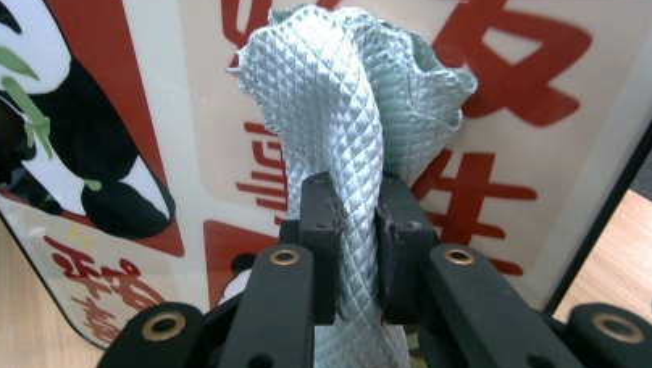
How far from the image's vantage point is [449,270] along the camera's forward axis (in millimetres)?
66

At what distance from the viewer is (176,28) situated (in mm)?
105

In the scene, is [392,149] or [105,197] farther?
[105,197]

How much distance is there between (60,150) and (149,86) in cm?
7.6

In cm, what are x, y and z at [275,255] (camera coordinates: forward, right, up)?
(7.1, -1.0, -1.4)

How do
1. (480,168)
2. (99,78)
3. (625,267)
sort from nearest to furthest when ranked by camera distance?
(480,168) < (99,78) < (625,267)

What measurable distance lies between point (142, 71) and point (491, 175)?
11.6cm

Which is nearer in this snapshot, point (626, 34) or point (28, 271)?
point (626, 34)

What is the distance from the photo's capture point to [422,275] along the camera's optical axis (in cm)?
7.3

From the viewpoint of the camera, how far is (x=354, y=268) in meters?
0.08

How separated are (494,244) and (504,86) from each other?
4.8 centimetres

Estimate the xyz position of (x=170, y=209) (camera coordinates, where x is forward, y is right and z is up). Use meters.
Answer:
(0.154, -0.069, -0.011)

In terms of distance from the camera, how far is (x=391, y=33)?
7.2 centimetres

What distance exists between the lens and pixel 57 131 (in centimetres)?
15.4

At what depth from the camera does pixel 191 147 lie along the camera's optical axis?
0.424 ft

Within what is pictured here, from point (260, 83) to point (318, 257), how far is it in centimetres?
4.3

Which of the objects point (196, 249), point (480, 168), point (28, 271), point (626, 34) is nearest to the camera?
point (626, 34)

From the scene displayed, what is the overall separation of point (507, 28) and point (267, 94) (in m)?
0.06

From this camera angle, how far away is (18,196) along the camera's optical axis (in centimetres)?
19.8

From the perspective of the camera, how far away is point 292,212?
0.11 metres

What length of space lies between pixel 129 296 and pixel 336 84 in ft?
0.68

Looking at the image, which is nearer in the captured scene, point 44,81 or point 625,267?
point 44,81

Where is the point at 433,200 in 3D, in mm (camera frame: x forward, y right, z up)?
(88, 27, -4)
